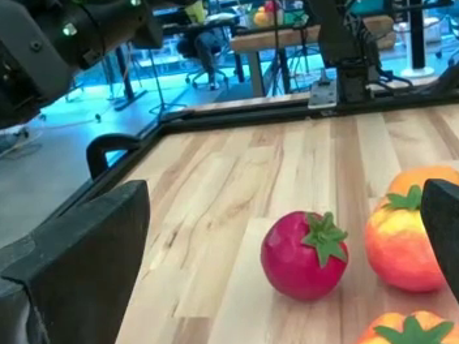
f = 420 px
Someone directly in front of the camera, looking back at it, wants to face the red fruit seen at (x=304, y=256). Should they turn left or right? -> left
Which sideways error, left or right from the camera's view, does the green leafy cap seen at (x=325, y=236) have when the gripper is the reference? -> right
